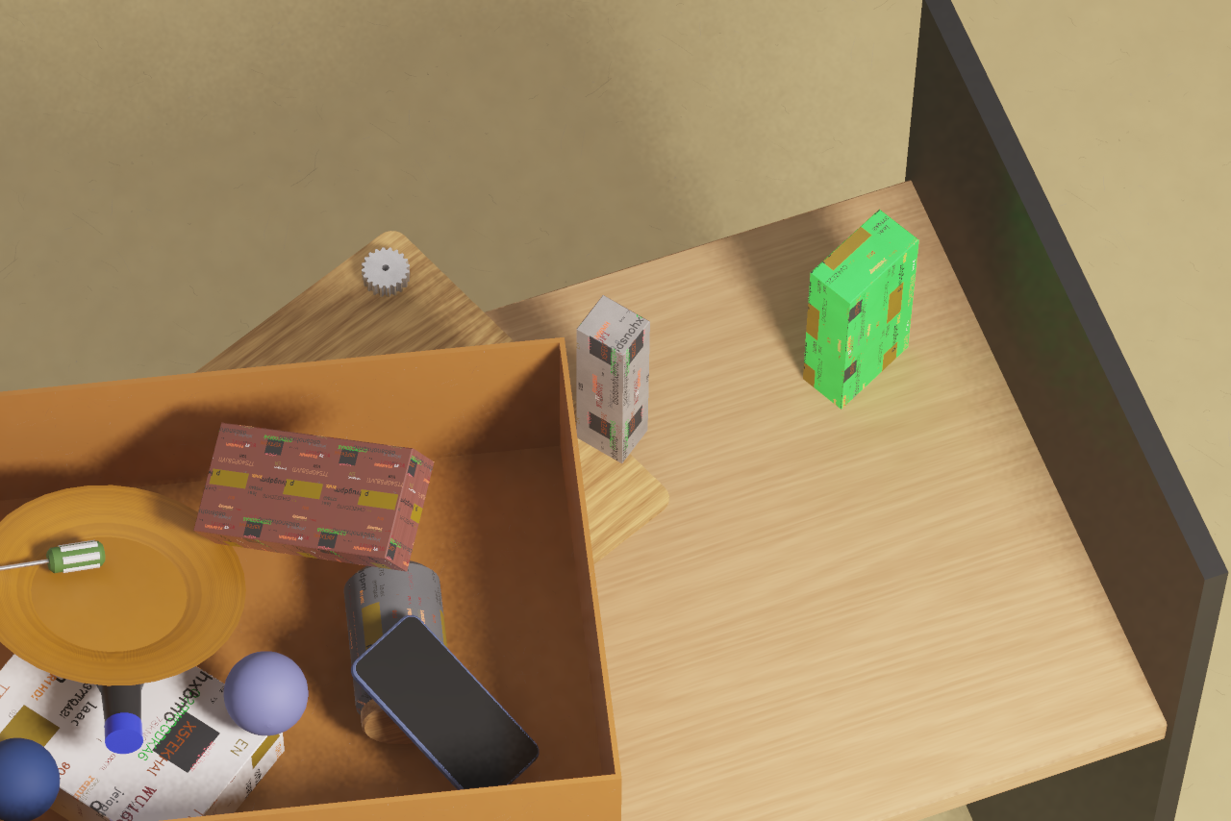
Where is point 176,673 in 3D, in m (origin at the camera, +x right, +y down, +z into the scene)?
(-0.344, 0.206, 4.186)

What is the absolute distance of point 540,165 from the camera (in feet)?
18.015

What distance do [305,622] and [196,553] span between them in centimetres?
13.4

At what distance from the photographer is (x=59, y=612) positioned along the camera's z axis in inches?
166.57

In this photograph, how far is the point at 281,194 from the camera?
5.471 m

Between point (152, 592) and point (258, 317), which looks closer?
point (152, 592)

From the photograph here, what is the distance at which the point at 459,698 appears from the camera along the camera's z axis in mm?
4257

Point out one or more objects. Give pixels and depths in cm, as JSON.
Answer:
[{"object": "gear", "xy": [386, 272], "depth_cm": 453.0}, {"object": "phone", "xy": [443, 708], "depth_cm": 425.0}]

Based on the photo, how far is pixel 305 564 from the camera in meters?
4.400

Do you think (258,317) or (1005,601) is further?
(258,317)

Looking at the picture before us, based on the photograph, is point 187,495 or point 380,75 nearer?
point 187,495

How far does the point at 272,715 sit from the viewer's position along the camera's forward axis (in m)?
4.210

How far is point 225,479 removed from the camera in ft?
13.970

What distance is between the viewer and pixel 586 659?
435.8cm

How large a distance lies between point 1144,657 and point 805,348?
0.388m

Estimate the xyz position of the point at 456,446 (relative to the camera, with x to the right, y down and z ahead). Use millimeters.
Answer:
(-132, 30, 4440)

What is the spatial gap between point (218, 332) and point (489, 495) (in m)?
1.009

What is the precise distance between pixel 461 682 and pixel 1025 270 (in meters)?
0.567
